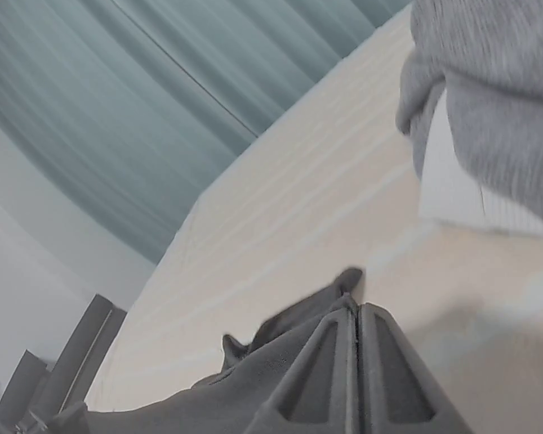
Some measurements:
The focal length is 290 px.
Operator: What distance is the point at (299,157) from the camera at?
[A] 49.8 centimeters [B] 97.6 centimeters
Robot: [A] 49.8 centimeters
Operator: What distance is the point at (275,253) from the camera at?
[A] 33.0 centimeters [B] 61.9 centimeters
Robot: [A] 33.0 centimeters
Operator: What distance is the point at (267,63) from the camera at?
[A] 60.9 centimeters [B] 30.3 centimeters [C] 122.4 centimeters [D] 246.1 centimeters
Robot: [C] 122.4 centimeters
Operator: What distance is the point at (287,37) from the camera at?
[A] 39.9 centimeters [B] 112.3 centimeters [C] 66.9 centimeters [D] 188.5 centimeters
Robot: [B] 112.3 centimeters
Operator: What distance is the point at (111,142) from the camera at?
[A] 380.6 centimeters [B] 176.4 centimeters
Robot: [B] 176.4 centimeters
